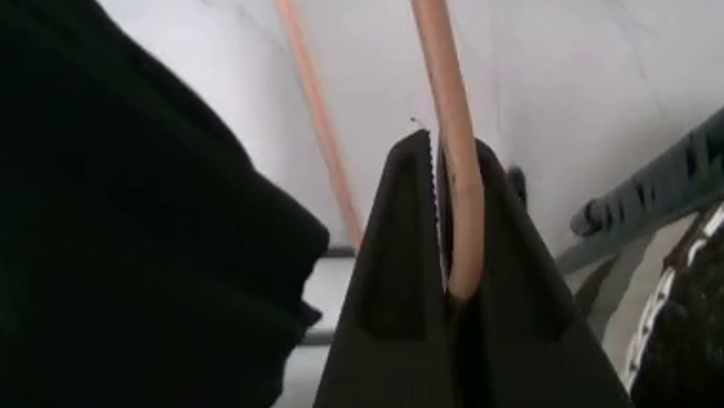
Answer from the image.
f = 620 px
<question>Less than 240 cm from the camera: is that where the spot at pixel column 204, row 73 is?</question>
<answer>yes</answer>
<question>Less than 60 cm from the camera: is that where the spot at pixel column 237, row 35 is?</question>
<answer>no</answer>
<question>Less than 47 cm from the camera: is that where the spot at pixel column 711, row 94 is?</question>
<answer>no</answer>
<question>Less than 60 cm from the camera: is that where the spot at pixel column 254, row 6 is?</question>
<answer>no</answer>
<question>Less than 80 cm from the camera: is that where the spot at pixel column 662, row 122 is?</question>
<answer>no</answer>
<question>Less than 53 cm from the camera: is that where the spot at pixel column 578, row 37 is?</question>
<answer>no</answer>
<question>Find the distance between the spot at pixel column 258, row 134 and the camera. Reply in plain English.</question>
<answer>I'd estimate 112.8 cm.</answer>
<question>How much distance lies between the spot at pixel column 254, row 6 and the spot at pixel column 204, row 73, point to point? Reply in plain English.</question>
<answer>Best guess: 16.3 cm.</answer>
